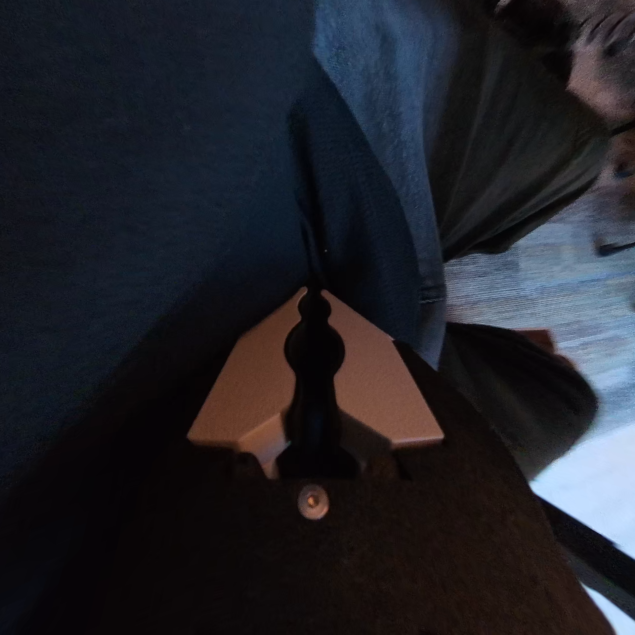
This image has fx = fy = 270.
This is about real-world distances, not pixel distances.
The vector from point [259, 16] to point [389, 212] has a length of 8 centimeters.
The distance of point [548, 268] from point [278, 289] is about 141 centimeters.
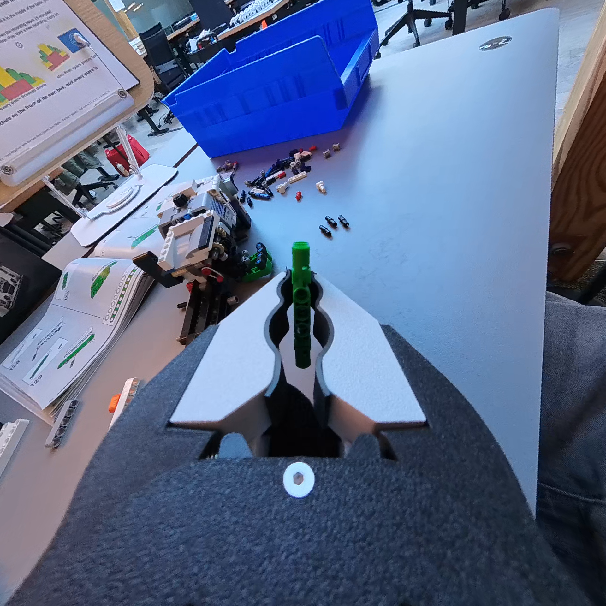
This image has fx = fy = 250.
The vector from point [220, 290] to point [433, 579] has a length of 24 centimeters.
The distance of point [460, 242] from point [533, 467] is about 14 centimeters.
